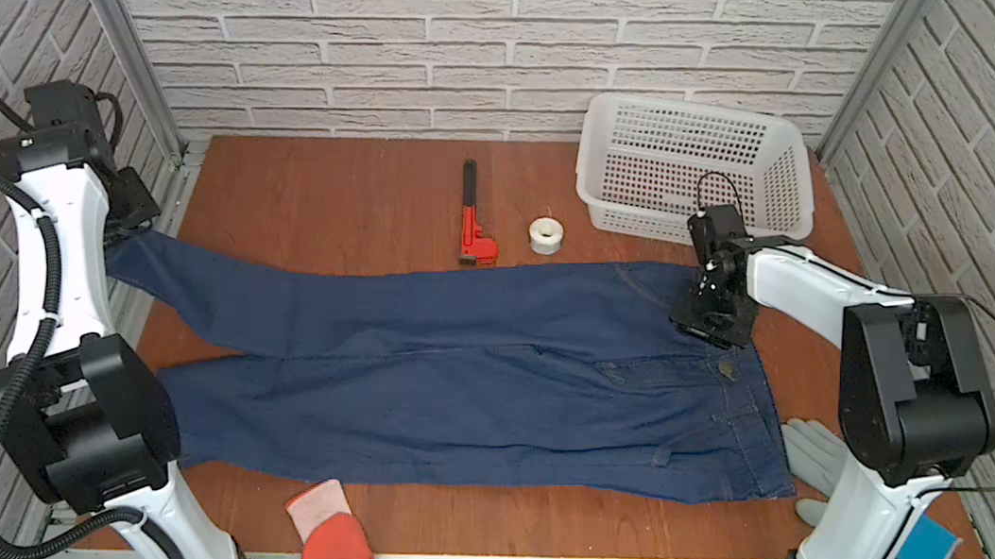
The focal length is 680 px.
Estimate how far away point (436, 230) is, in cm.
112.7
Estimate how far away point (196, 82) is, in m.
1.17
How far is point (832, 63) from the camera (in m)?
1.15
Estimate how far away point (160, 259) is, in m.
0.88
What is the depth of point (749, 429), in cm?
89.8
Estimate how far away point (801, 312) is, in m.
0.65
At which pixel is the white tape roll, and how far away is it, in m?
(547, 236), 1.100 m
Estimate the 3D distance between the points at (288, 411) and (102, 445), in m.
0.42
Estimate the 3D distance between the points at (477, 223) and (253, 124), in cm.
46.3
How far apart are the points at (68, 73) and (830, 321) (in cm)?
98.5
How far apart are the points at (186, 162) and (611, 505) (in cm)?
92.9
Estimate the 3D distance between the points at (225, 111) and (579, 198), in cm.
64.9
